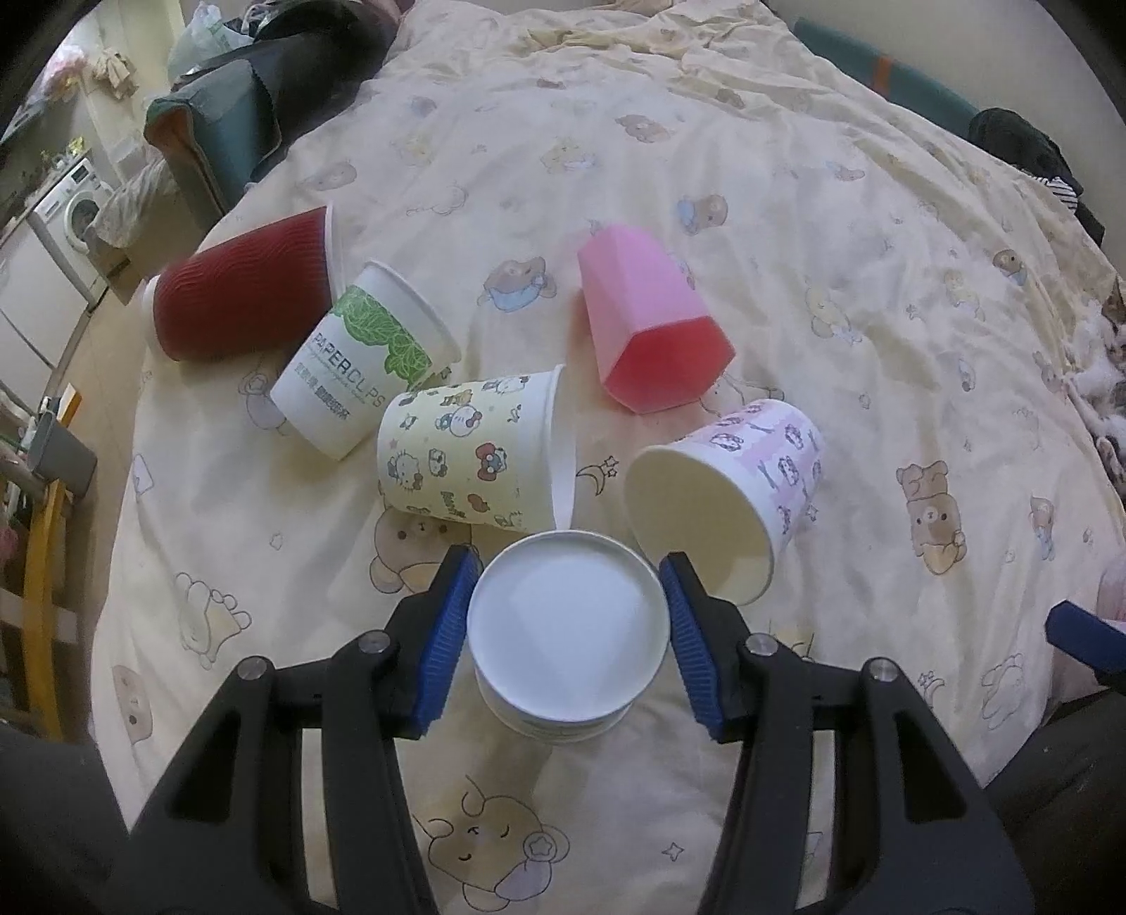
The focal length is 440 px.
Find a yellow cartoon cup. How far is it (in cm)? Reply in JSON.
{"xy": [475, 452], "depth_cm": 15.0}
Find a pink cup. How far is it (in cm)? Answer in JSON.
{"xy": [662, 350], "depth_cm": 18.6}
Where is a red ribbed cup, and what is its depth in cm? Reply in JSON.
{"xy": [252, 293], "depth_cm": 17.4}
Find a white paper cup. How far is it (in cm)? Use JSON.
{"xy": [725, 493], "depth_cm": 13.3}
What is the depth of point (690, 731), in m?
0.14
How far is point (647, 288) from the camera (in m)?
0.19
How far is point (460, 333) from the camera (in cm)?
24.3
